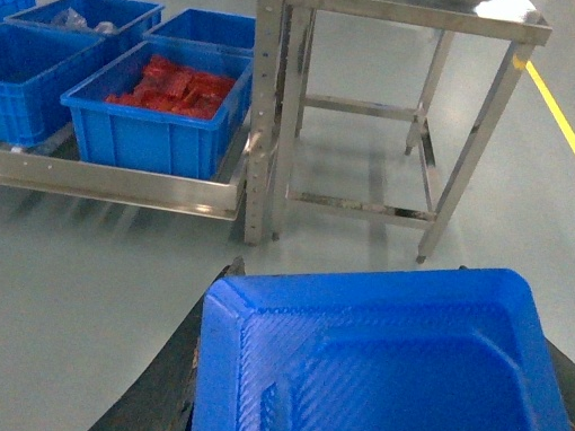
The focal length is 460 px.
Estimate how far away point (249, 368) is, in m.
0.06
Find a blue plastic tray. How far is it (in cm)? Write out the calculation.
Position in the image: (377, 366)
Endpoints: (201, 356), (549, 356)
Size in pixels = 549 - 201 = 348 px
Actual size ≈ 4.9 cm
Distance from the camera = focal length × actual size / size in pixels = 460 × 4.9 / 348 = 6.5 cm
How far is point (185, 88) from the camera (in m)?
1.29
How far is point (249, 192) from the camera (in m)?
1.24
